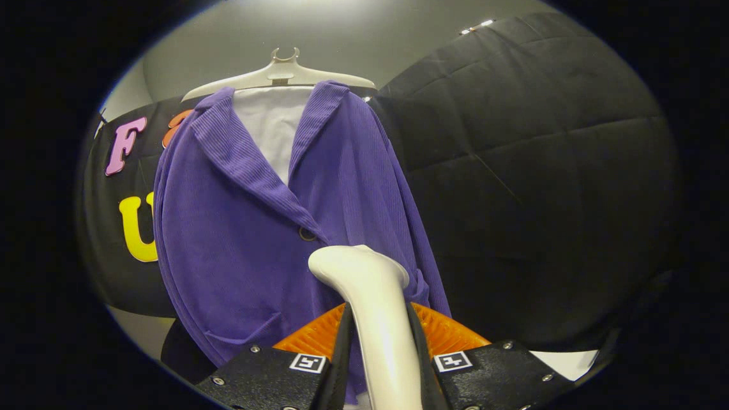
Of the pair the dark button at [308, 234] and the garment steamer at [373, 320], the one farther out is the dark button.
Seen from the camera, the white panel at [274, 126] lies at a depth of 24.9 cm.
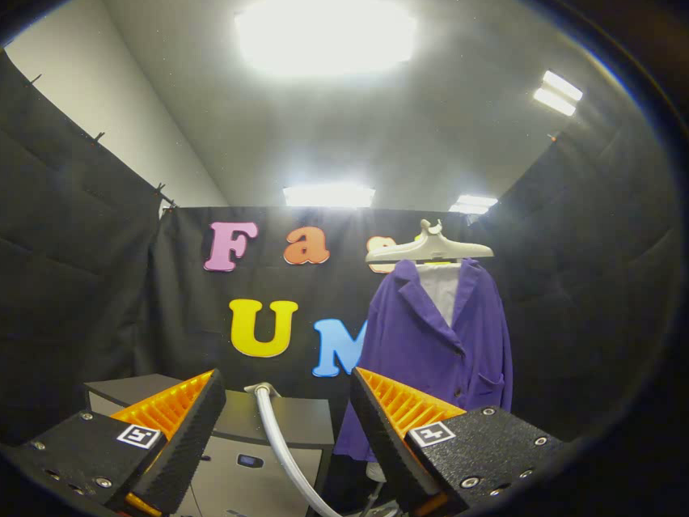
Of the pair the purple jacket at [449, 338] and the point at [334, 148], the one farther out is the point at [334, 148].
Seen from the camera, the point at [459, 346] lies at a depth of 56.5 cm.
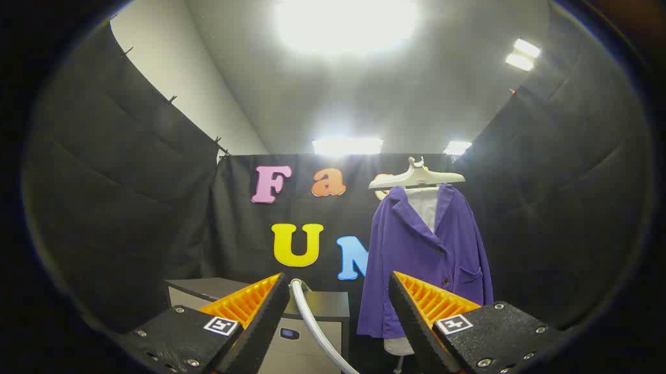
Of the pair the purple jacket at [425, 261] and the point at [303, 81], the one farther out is the point at [303, 81].
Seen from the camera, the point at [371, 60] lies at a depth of 180.7 cm.
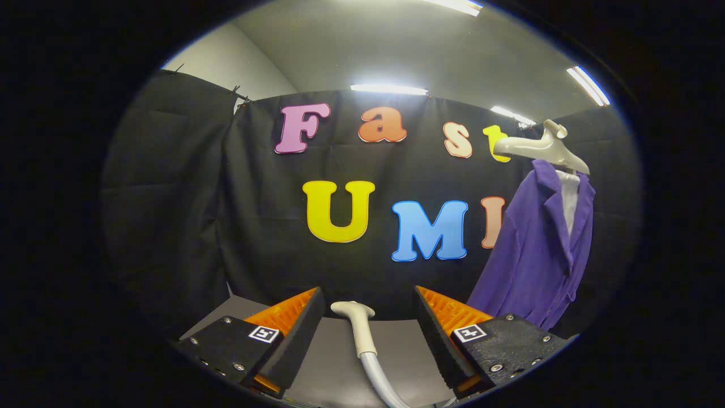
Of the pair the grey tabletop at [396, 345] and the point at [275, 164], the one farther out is the point at [275, 164].
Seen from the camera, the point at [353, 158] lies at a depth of 80.4 cm.
